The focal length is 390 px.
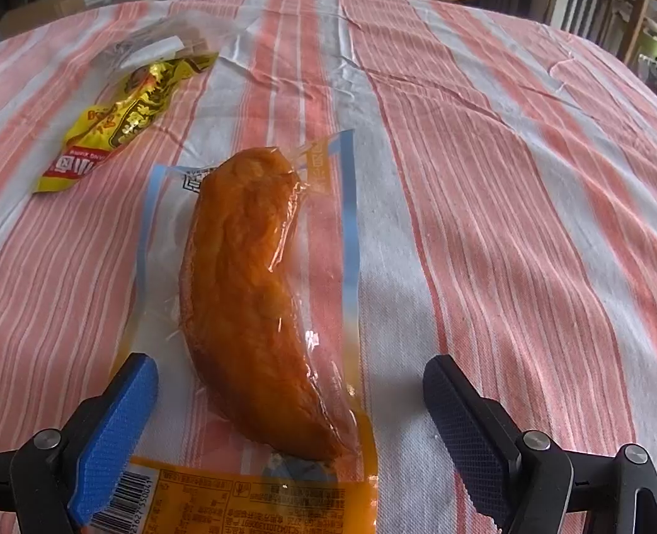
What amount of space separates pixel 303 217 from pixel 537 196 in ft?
0.385

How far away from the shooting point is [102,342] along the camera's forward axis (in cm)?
11.6

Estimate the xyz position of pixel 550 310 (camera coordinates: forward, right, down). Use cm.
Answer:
(13.4, 8.7, 1.7)

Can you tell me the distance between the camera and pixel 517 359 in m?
0.122

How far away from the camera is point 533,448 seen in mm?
67

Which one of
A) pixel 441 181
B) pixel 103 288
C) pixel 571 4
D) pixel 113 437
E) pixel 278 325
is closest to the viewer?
pixel 113 437

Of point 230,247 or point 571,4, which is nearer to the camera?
point 230,247

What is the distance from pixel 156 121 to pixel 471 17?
0.369 meters

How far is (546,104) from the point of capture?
236 millimetres

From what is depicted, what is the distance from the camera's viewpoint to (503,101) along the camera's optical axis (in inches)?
9.01

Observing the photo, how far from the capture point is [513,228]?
0.517ft

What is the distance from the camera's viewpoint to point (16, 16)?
157.0 centimetres

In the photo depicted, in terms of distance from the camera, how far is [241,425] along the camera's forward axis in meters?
0.101

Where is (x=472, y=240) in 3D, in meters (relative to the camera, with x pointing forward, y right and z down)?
(0.152, 0.059, -0.011)

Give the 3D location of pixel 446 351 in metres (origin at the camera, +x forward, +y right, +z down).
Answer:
(0.123, 0.040, 0.028)

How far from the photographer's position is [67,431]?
0.065 m

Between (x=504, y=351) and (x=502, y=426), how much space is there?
5.3 cm

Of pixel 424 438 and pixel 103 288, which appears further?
pixel 103 288

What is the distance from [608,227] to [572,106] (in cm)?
13.6

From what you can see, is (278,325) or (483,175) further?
(483,175)

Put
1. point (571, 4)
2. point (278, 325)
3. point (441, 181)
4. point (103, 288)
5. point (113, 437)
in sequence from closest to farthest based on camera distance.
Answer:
1. point (113, 437)
2. point (278, 325)
3. point (103, 288)
4. point (441, 181)
5. point (571, 4)

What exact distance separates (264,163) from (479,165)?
11.2 centimetres

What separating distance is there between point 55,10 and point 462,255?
9.316 ft
